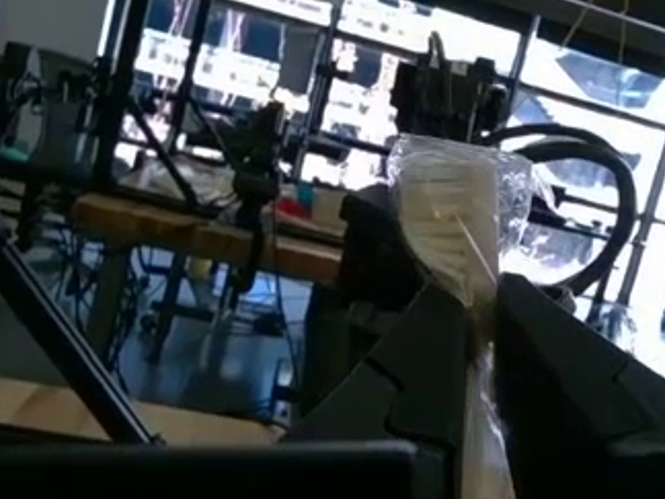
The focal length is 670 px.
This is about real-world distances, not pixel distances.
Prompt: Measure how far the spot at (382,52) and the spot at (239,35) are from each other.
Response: approx. 36.1 in

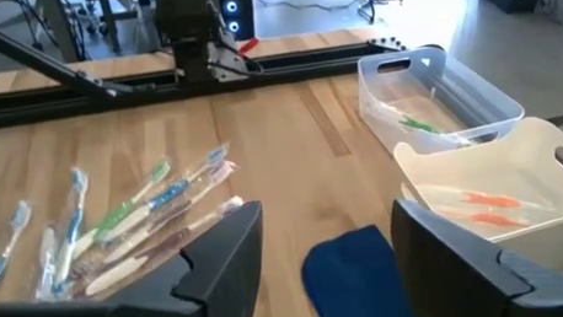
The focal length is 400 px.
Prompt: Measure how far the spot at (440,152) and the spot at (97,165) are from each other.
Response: approx. 16.7 in

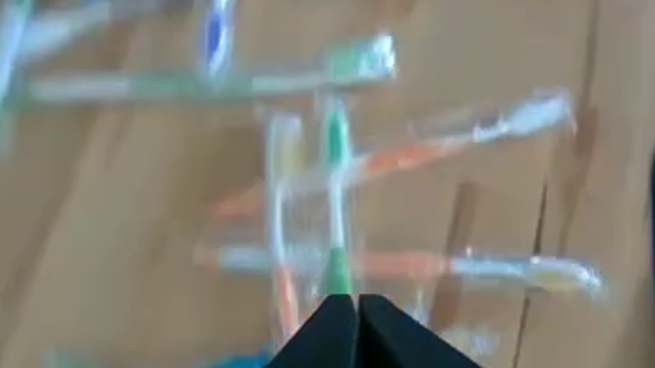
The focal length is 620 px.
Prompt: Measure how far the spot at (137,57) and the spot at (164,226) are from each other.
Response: approx. 3.4 in

